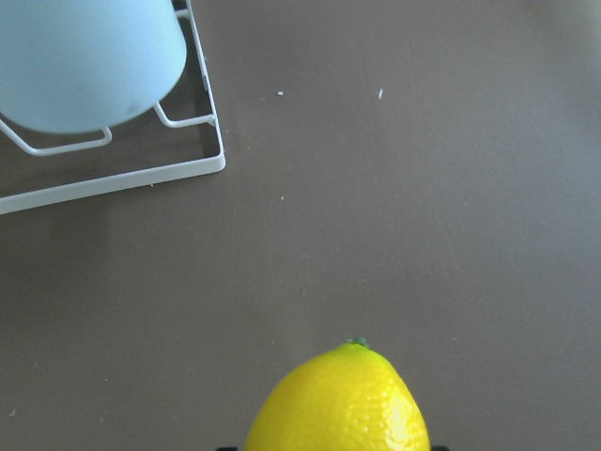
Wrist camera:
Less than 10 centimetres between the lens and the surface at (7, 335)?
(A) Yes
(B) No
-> (B)
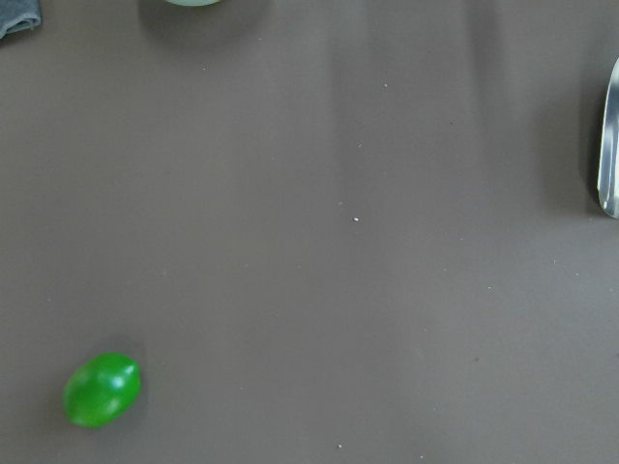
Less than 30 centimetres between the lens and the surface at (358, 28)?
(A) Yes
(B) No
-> (B)
